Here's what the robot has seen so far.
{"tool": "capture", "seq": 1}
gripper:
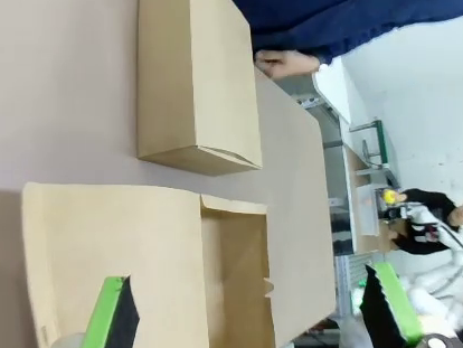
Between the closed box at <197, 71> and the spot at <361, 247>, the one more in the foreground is the closed box at <197, 71>.
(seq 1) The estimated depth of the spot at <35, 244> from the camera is 274 millimeters.
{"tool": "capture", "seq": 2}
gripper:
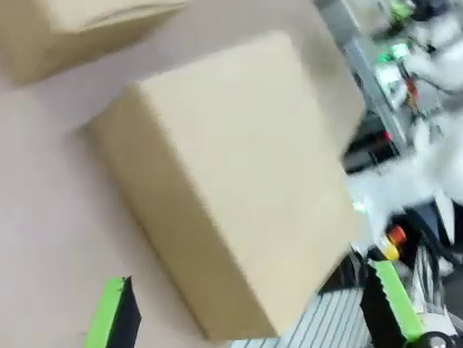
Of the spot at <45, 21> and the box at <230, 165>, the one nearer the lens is the spot at <45, 21>.
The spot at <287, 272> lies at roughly 368 millimeters from the camera.
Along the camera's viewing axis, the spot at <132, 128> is 323 millimeters out.
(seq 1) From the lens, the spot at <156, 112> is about 462 millimeters away.
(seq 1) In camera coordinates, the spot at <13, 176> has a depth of 326 millimeters.
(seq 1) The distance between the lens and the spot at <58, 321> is 274 millimeters.
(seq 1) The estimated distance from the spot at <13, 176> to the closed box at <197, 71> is 232 millimeters.
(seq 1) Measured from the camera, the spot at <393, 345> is 103 millimeters away.
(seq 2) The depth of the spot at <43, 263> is 281 millimeters.
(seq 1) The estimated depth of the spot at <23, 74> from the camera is 344 millimeters.
